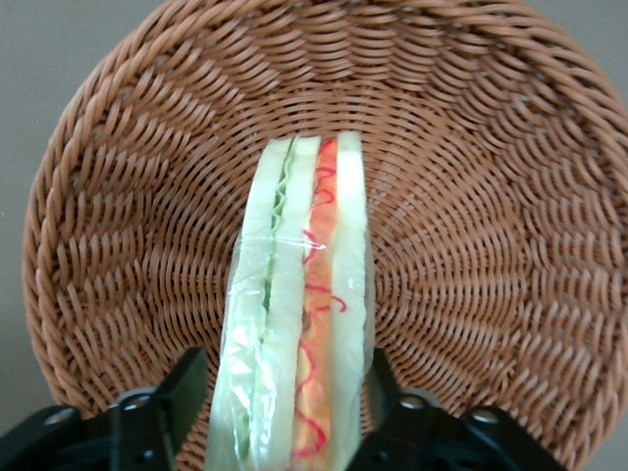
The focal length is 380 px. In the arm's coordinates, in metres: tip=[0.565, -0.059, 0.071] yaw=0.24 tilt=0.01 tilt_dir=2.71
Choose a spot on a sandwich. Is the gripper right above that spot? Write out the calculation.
Sandwich: pixel (299, 313)
Going straight down, the gripper lands at: (288, 362)
Offset right in the picture ≈ 0.006 m
Offset up in the picture ≈ 0.032 m
Picture right, in the arm's axes = (cos(yaw), sin(yaw)) = (cos(0.24), sin(0.24)) = (0.971, 0.238)
Picture up, in the arm's axes = (-sin(yaw), cos(yaw)) = (-0.238, 0.971)
Move = offset right × picture right + offset up × picture up = 0.006 × (0.971, 0.238) + 0.032 × (-0.238, 0.971) = (-0.002, 0.033) m
Goal = tip + move = (0.565, -0.059) + (-0.002, 0.033) = (0.563, -0.026) m
Distance to move = √((-0.002)² + 0.033²) = 0.033 m
Lined up (within 0.02 m)? 0.033 ≥ 0.02, so no
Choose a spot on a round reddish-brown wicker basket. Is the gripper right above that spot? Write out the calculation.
Round reddish-brown wicker basket: pixel (472, 196)
Going straight down, the gripper lands at: (288, 362)
Offset right in the picture ≈ 0.097 m
Offset up in the picture ≈ 0.067 m
Picture right, in the arm's axes = (cos(yaw), sin(yaw)) = (cos(0.24), sin(0.24)) = (0.971, 0.238)
Picture up, in the arm's axes = (-sin(yaw), cos(yaw)) = (-0.238, 0.971)
Move = offset right × picture right + offset up × picture up = 0.097 × (0.971, 0.238) + 0.067 × (-0.238, 0.971) = (0.078, 0.088) m
Goal = tip + move = (0.565, -0.059) + (0.078, 0.088) = (0.643, 0.029) m
Distance to move = √(0.078² + 0.088²) = 0.118 m
Lined up (within 0.02 m)? 0.118 ≥ 0.02, so no
